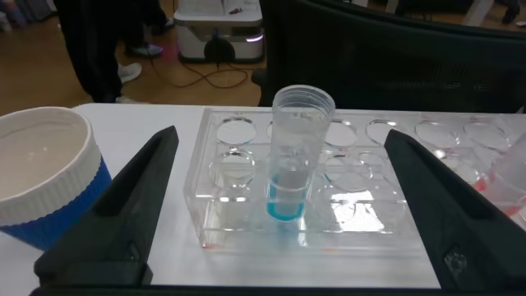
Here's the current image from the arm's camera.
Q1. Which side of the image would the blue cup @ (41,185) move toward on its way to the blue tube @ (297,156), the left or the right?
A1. right

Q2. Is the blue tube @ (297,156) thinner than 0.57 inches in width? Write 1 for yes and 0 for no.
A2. 0

